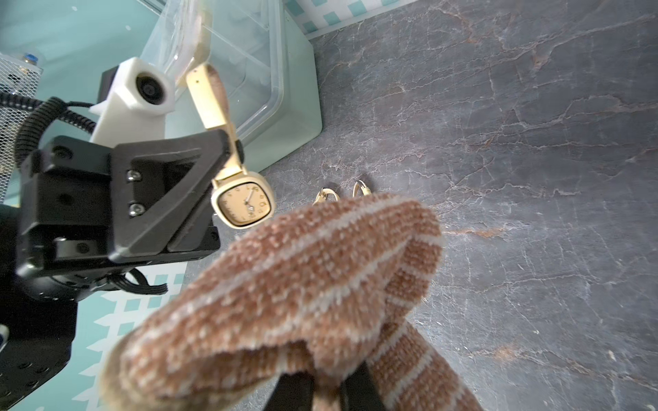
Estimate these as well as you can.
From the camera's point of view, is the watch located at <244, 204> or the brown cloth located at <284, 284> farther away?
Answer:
The watch.
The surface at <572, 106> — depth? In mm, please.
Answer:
Roughly 208 millimetres from the viewpoint.
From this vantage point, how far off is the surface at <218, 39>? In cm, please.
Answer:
It's about 26.1 centimetres away.
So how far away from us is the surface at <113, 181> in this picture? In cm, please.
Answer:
It's 13.9 centimetres away.
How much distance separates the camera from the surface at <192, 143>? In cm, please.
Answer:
The surface at <192, 143> sits about 13.5 centimetres away.
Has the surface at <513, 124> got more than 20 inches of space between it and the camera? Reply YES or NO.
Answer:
NO
